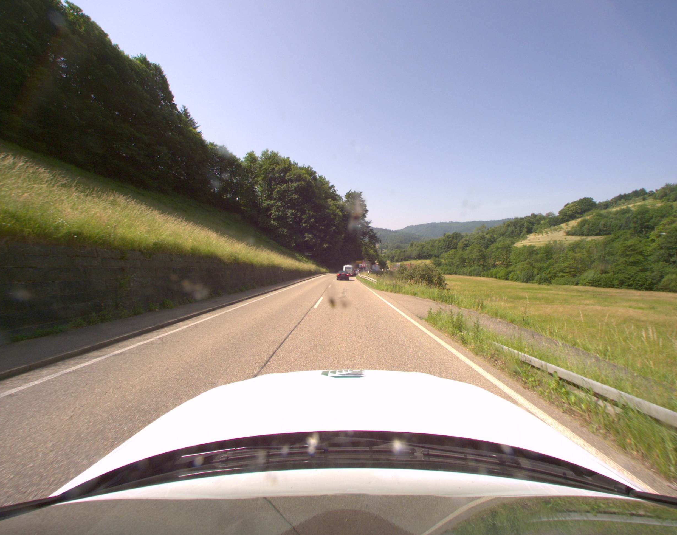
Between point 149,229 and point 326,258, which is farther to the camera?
point 326,258

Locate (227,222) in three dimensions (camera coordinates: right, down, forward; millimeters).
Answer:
(-25459, -10173, 61565)

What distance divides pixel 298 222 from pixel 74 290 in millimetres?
73993

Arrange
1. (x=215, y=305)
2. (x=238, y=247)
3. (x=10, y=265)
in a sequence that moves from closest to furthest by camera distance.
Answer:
(x=10, y=265), (x=215, y=305), (x=238, y=247)

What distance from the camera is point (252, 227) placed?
72840 millimetres

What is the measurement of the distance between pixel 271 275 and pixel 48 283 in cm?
1883

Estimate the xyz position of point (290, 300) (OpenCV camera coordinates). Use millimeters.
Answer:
(-2319, 1580, 12805)

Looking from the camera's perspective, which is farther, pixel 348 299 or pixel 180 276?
pixel 348 299

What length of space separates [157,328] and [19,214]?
3738 mm

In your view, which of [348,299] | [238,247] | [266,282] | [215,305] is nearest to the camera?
[215,305]

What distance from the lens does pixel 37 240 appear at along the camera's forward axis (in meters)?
5.92

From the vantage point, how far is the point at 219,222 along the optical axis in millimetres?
58125

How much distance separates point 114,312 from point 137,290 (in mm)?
1235

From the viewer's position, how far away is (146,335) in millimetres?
6244

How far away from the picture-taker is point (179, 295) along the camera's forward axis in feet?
34.3

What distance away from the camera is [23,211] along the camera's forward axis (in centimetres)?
603

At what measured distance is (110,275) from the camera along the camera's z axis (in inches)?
300

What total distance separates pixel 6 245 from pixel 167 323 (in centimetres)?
340

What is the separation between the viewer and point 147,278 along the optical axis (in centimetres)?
901

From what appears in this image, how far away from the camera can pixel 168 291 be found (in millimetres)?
10001

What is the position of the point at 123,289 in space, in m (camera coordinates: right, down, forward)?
(-6.27, 0.64, 7.77)

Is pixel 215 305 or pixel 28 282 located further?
pixel 215 305

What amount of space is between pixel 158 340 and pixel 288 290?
1277 cm
